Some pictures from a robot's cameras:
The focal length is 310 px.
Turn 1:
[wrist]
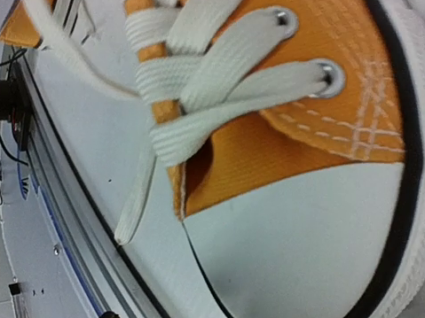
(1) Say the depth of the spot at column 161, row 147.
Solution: About 7.9 cm
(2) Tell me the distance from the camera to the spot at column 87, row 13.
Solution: About 24.4 cm
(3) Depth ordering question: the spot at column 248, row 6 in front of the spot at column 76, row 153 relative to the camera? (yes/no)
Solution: Yes
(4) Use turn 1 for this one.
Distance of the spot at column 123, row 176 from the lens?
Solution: About 19.5 cm
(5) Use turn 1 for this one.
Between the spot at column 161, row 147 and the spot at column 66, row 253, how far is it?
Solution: About 23.0 cm
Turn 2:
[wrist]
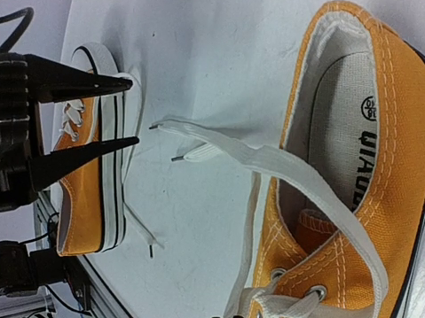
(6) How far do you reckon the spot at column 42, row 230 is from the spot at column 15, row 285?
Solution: About 24.8 cm
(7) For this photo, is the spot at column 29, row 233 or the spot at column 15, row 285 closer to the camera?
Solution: The spot at column 15, row 285
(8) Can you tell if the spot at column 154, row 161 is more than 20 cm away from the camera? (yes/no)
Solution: Yes
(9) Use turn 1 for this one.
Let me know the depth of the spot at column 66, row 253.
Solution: About 25.2 cm
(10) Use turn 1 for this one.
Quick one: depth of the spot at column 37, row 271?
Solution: About 38.5 cm
